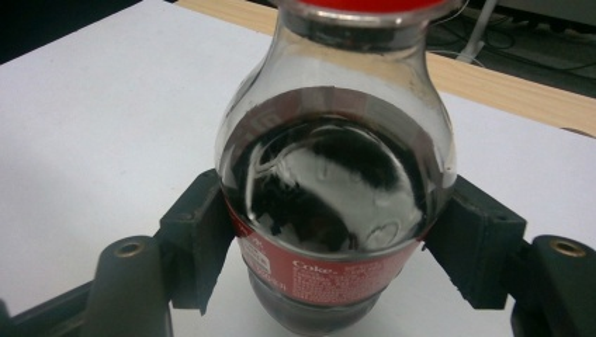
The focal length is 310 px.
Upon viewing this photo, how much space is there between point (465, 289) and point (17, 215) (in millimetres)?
278

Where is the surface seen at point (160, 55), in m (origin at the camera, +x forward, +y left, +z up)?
(0.342, 0.153, 0.127)

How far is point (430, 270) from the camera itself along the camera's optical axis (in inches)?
7.11

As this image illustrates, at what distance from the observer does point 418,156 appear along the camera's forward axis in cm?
6.5

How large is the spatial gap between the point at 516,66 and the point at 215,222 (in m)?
1.615

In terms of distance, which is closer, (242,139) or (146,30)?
(242,139)

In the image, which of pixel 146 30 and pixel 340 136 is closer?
pixel 340 136

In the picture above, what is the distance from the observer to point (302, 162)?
0.065 metres

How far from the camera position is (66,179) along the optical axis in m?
0.234

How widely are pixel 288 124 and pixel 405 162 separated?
0.026m

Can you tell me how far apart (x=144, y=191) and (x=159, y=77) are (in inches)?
5.75

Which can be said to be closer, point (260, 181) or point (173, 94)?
point (260, 181)

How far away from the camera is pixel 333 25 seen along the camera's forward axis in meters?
0.052

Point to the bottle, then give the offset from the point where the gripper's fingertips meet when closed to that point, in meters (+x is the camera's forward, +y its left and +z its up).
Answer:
(335, 204), offset (-0.048, 0.001, -0.001)

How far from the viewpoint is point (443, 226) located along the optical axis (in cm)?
8.6

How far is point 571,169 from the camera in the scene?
222mm

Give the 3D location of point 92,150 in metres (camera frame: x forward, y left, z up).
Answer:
(0.252, 0.171, 0.014)

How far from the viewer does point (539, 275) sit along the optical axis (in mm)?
60
